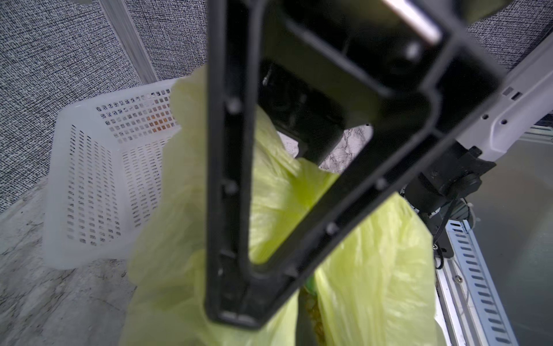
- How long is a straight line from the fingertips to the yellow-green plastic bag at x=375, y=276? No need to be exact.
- The gap is 0.04 m.
